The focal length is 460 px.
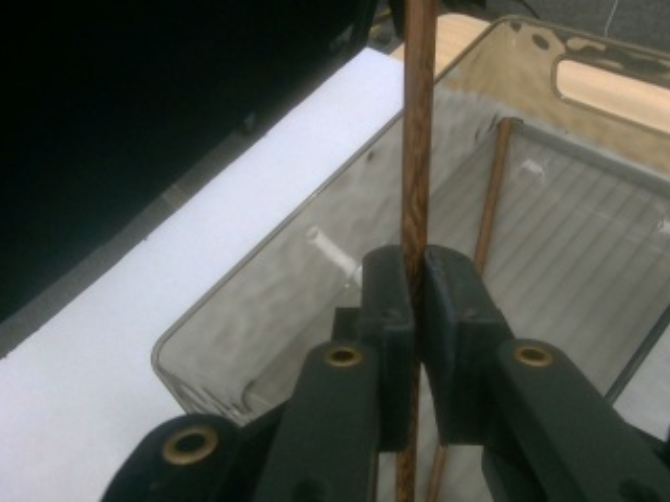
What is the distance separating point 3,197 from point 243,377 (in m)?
0.753

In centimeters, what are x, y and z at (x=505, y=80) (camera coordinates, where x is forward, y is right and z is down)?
(28.3, 11.0, -11.0)

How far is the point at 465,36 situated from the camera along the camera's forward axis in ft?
1.259

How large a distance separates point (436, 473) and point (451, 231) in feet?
0.446

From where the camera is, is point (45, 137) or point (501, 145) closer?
point (501, 145)

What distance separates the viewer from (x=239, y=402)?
0.842 ft

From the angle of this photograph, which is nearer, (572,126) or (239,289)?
(239,289)

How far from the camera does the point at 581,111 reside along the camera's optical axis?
0.262 metres

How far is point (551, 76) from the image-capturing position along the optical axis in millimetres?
257

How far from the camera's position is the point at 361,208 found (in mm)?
253

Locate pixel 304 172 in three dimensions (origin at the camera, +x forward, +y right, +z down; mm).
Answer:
(344, -22, -59)

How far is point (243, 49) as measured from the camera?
0.949 m

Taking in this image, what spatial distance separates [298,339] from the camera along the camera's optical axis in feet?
0.884

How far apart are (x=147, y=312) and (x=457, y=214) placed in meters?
0.218

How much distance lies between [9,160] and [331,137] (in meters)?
0.660

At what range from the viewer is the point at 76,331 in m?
0.331

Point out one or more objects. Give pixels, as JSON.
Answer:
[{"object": "brown wooden chopstick", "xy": [415, 126]}]

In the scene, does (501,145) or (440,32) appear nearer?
(501,145)
